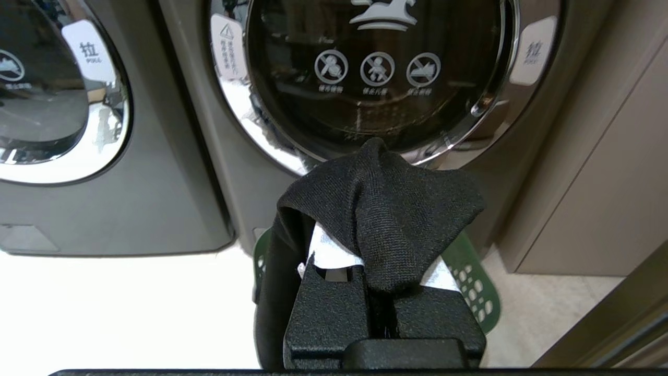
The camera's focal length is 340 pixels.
| true distance the beige cabinet wall at (600, 183) to the spot at (545, 151) | 117 millimetres |
| straight-line distance the spot at (109, 262) to the basket at (472, 282) | 931 millimetres |
| further back: the spot at (545, 151) or the spot at (146, 269) | the spot at (146, 269) |
| camera-nearest of the beige cabinet wall at (600, 183) and the spot at (488, 231) | the beige cabinet wall at (600, 183) |
